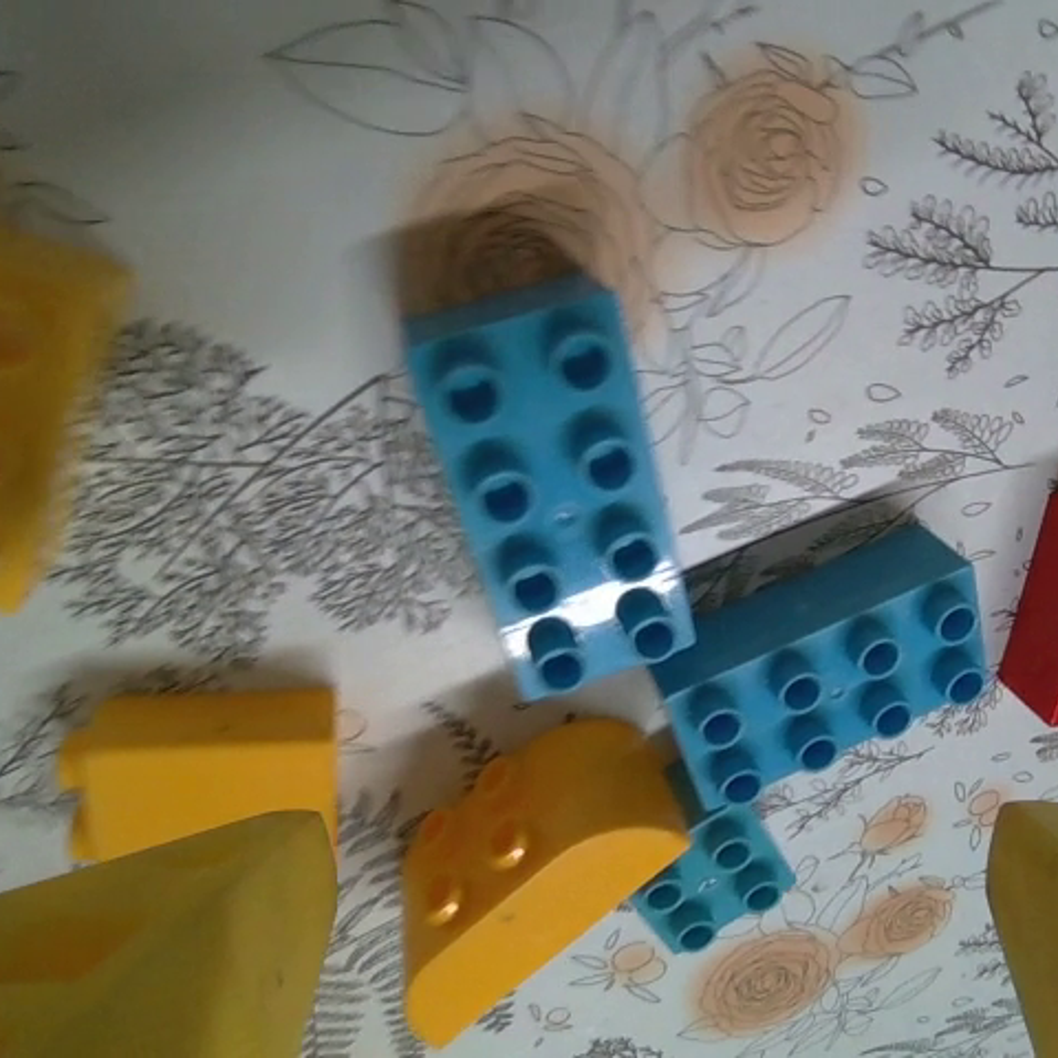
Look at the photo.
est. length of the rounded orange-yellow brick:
2.4 inches
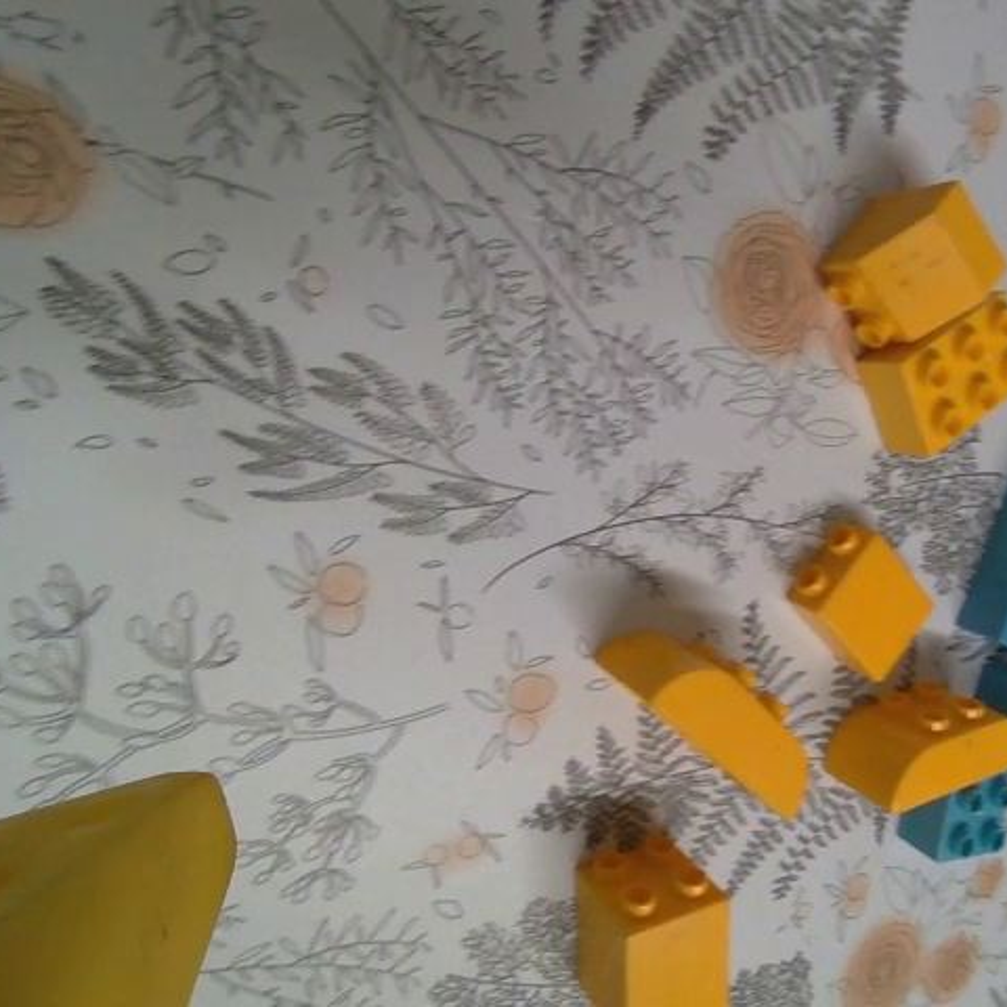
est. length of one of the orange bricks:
2.5 inches
